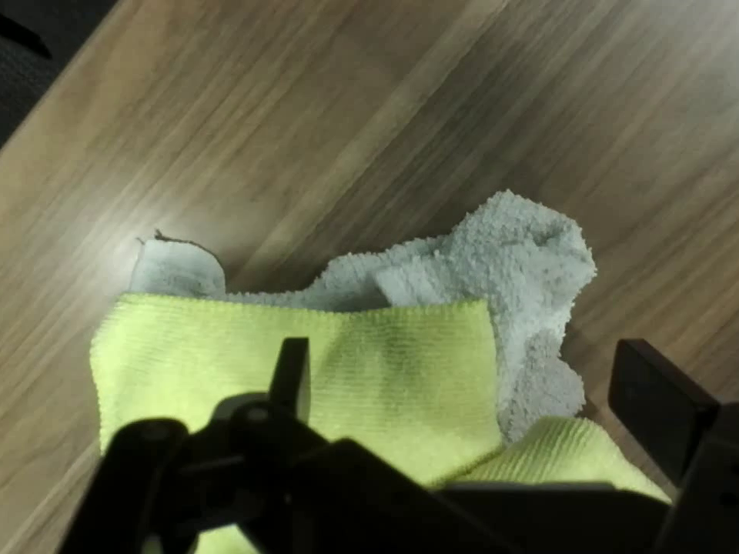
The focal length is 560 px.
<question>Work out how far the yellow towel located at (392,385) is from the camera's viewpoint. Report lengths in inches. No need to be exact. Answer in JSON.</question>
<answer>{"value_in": 7}</answer>
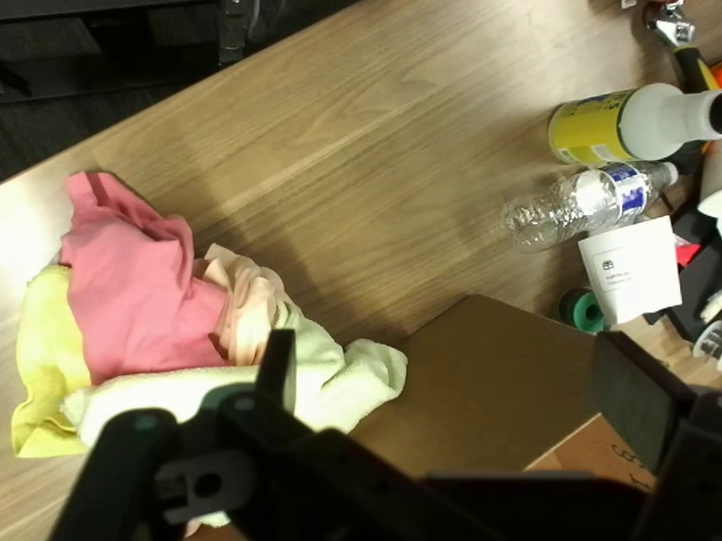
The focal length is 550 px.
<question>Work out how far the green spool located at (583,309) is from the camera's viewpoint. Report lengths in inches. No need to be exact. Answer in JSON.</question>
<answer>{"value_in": 25}</answer>
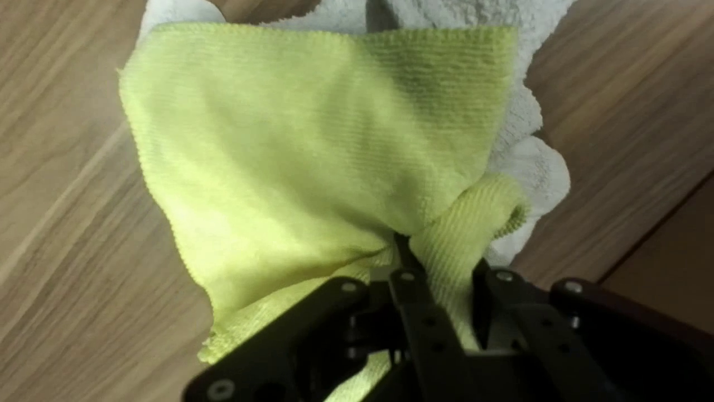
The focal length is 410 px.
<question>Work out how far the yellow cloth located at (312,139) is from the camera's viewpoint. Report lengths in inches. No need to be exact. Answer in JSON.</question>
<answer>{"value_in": 6}</answer>
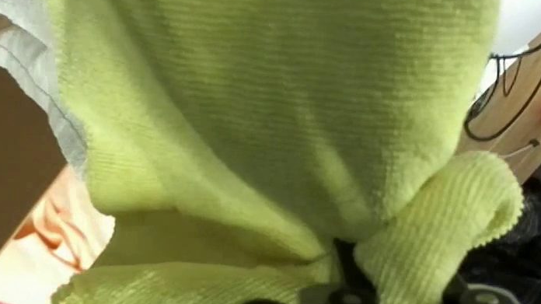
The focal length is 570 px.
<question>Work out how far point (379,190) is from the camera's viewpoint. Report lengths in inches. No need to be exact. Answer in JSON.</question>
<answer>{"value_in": 6}</answer>
